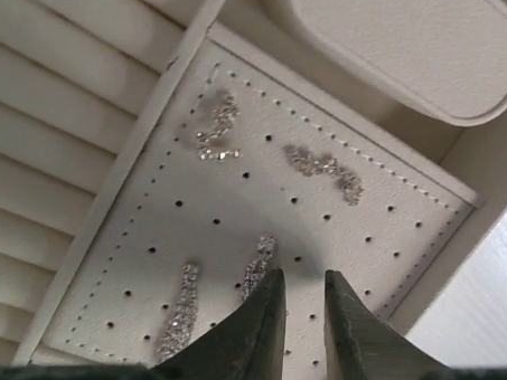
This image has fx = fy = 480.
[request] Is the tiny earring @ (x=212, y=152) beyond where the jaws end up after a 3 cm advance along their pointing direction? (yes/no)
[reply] no
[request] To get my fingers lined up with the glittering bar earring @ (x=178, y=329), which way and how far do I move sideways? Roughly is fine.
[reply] left: 4 cm
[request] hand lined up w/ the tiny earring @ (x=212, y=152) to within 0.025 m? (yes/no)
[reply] no
